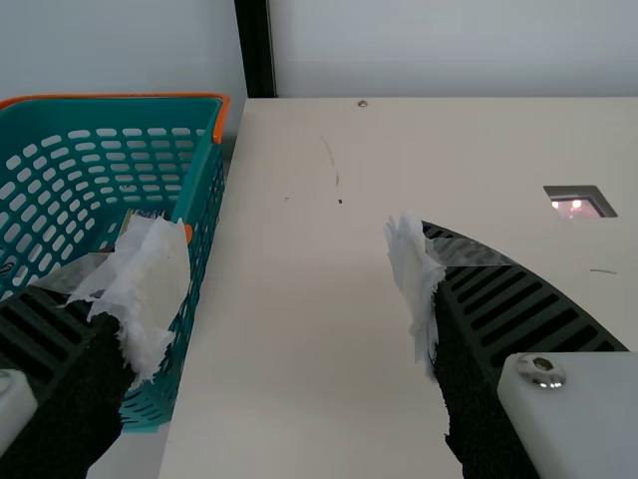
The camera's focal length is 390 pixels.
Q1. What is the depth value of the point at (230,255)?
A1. That's 38.2 cm.

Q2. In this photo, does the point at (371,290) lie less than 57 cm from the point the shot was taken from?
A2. yes

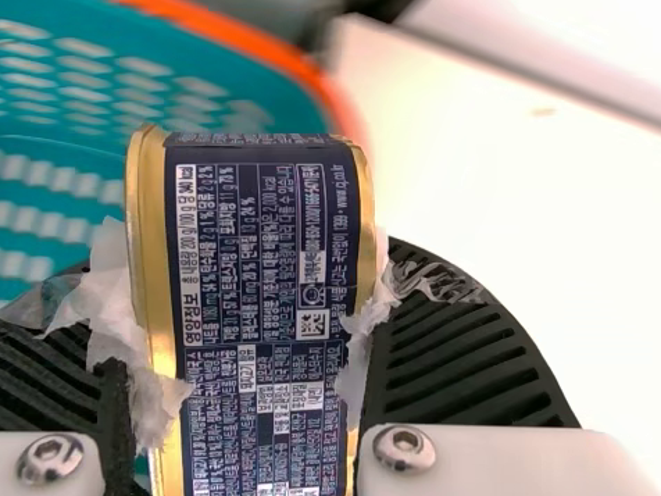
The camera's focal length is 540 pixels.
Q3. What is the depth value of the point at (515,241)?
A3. That's 39.9 cm.

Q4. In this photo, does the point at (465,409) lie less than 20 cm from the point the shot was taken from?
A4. yes

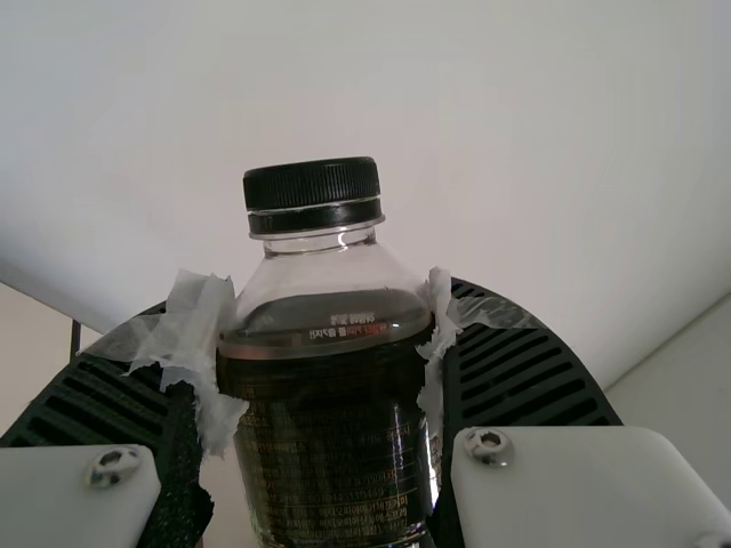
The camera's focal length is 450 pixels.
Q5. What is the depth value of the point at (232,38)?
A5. That's 43.2 cm.

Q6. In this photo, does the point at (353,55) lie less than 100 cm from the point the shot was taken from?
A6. yes

